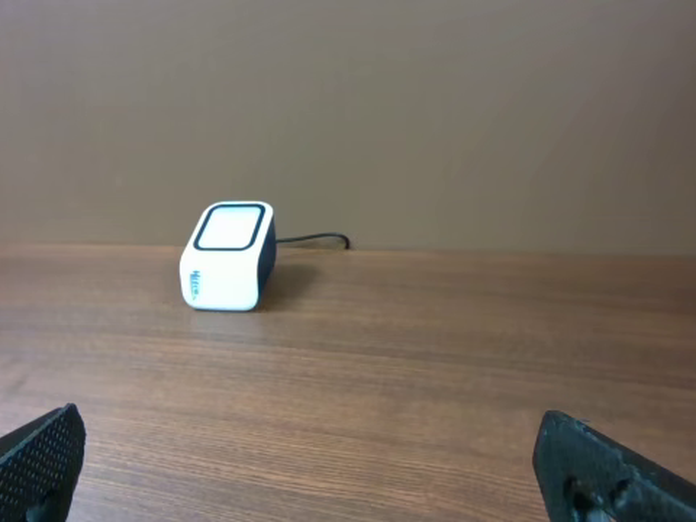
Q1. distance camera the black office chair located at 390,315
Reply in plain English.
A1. I don't see any black office chair in this image.

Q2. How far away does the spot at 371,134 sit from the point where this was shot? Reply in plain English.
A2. The spot at 371,134 lies at roughly 0.584 m from the camera.

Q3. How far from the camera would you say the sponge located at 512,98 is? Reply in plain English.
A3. I can't see the sponge here.

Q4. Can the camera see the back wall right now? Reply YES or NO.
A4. YES.

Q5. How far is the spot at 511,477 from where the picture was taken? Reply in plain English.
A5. The range from the camera to the spot at 511,477 is 0.312 m.

